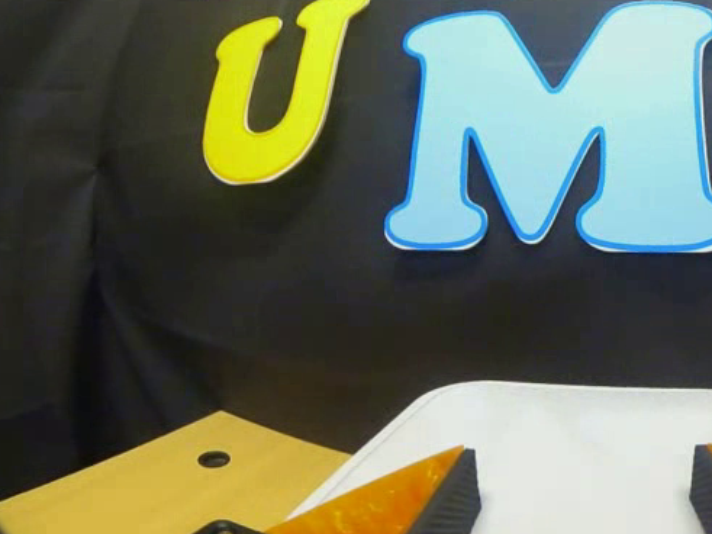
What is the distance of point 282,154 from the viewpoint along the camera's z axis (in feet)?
1.947

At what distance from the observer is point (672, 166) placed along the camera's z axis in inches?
12.71

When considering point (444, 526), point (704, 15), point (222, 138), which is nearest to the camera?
point (444, 526)

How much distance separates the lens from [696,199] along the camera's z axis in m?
0.312

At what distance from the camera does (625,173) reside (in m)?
0.347

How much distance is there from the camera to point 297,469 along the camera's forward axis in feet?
2.064

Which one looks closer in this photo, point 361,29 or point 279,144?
point 361,29

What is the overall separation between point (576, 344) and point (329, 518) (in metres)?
0.376

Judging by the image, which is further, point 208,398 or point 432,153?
point 208,398

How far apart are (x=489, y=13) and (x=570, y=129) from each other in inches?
7.54

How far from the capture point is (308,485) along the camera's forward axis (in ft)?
1.923

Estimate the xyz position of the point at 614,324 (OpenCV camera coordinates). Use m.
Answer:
(0.240, 0.065, 0.385)

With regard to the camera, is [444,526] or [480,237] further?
[480,237]

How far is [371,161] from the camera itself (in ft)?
1.704

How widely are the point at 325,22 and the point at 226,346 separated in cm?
54.7

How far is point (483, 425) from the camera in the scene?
23.4 cm

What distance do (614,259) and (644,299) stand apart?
0.055m

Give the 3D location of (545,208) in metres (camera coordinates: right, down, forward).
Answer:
(0.171, -0.062, 0.393)

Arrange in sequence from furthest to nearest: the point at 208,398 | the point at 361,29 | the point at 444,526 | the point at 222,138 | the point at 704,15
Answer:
the point at 208,398
the point at 222,138
the point at 361,29
the point at 704,15
the point at 444,526

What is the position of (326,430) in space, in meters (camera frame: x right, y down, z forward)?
(-0.063, 0.263, 0.655)

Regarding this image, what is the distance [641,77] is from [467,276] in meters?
0.282

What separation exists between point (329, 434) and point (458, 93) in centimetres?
54.1

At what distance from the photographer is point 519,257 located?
16.58 inches
